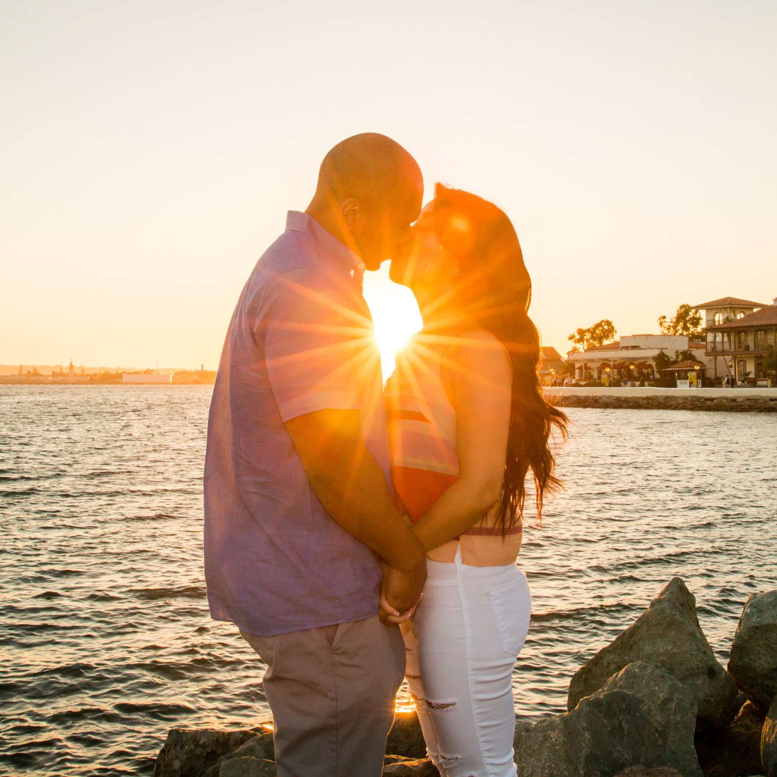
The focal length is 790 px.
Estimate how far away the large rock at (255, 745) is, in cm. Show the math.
Edge pixels: (231, 754), (274, 753)
True size: about 29.5 cm
Apparent size = sqrt((274 - 231)^2 + (754 - 753)^2) = 43 px
Depth = focal length * true size / apparent size = 790 * 29.5 / 43 = 542.0 cm
